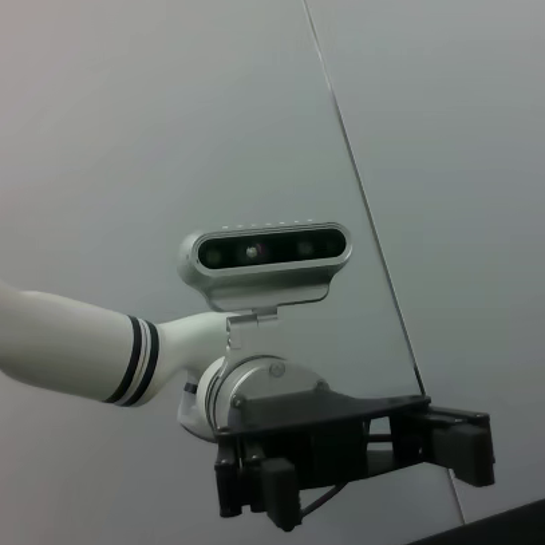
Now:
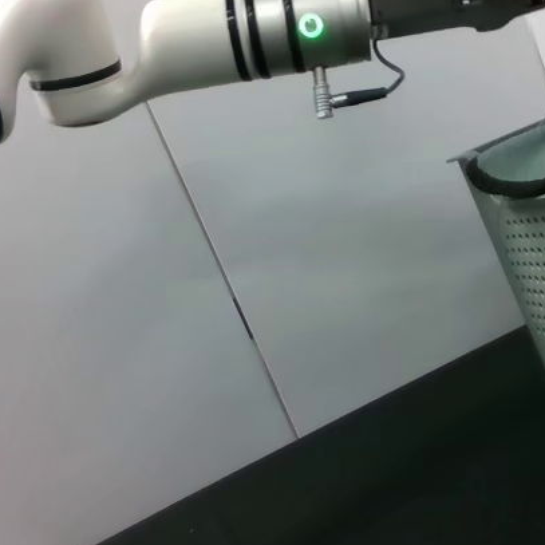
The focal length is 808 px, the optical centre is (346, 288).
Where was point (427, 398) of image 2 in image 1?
out of view
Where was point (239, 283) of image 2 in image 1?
[422, 353]
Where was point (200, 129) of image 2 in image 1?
[403, 193]
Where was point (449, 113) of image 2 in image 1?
out of view
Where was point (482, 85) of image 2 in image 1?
out of view
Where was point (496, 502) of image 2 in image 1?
out of view
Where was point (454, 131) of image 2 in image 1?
out of view
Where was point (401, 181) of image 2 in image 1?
out of view
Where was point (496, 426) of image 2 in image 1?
out of view
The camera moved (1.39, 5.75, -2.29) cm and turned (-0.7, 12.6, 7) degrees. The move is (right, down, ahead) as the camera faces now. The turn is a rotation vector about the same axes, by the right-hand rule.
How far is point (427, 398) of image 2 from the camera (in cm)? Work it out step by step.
In image 1: out of view, so can't triangulate
Depth by eye ≈ 75.5 cm
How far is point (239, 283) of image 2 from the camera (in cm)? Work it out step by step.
In image 1: (422, 353)
Lens distortion: small
Corrected for the turn = (422, 353) rotated by (0.7, -12.6, -7) degrees = (251, 344)
Disparity in y = 344 − 283 = 61 px
Pixels from centre = 344 − 288 = 56 px
Depth = (focal length × move down − pixels from centre × move ahead) / disparity = (808 × 5.75 − 56 × (-2.29)) / 61 = (4646 − (-128.24)) / 61 = 4774.24 / 61 = 78.3 cm
